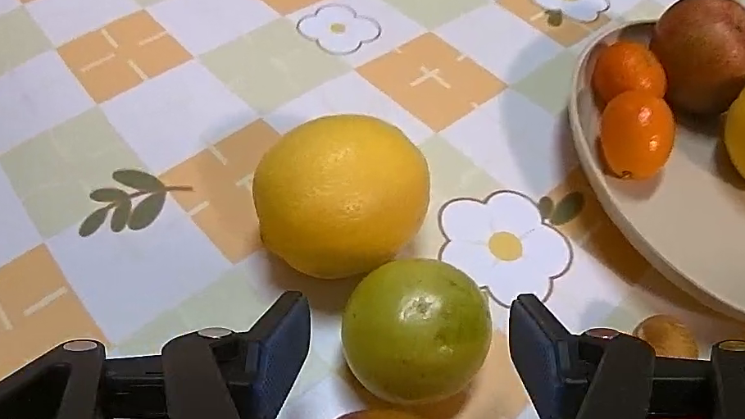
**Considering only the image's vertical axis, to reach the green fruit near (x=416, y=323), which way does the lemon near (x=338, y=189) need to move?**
down

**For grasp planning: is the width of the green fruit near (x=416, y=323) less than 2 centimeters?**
nope

